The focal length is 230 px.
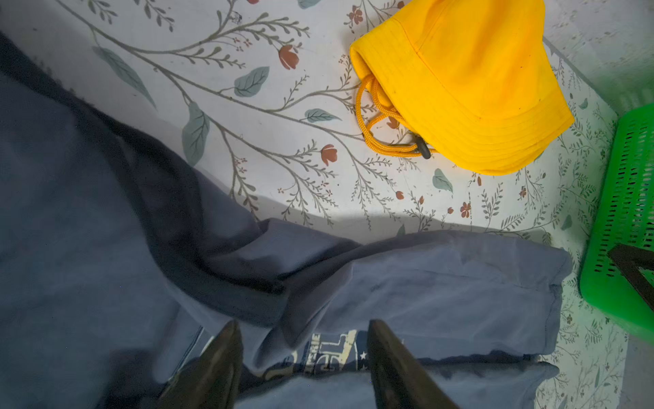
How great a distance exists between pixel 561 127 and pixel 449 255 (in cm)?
20.4

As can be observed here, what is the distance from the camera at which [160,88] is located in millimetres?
144

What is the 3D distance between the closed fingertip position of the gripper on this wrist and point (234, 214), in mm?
89

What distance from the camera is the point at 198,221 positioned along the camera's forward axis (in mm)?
144

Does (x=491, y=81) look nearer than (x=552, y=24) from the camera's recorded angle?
Yes

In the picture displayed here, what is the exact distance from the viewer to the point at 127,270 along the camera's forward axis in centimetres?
13.7

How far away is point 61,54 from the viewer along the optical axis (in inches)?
5.01

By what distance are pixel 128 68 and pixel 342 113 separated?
0.143 meters

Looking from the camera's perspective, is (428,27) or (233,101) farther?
(428,27)

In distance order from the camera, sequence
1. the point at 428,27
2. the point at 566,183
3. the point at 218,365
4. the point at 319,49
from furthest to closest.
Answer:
the point at 566,183 → the point at 428,27 → the point at 319,49 → the point at 218,365

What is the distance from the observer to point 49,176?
0.125 meters

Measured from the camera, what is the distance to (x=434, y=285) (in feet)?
0.716

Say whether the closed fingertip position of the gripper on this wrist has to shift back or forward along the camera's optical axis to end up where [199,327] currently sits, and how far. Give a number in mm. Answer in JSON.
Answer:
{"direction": "forward", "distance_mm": 55}

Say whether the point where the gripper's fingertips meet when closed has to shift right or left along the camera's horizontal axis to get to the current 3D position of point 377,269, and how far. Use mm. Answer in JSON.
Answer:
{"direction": "right", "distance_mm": 53}

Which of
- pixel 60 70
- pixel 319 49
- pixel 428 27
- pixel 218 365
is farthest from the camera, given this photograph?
pixel 428 27

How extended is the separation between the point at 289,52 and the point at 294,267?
0.487 ft

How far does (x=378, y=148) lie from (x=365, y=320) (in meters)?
0.137

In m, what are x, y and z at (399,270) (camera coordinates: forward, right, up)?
(0.200, 0.076, -0.056)

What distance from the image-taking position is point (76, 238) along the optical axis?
0.129 metres

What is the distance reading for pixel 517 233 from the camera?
0.262 m

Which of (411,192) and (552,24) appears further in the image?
(552,24)

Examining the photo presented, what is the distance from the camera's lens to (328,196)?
0.600 ft

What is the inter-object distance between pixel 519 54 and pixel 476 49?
5.8cm

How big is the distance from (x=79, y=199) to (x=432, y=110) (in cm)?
25.5

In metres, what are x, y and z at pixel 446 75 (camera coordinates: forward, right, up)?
(0.195, 0.113, 0.101)

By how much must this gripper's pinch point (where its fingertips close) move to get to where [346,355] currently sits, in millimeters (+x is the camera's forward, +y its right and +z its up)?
(92, 28, -67)

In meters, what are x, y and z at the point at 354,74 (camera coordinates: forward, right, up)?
(0.190, 0.034, 0.100)
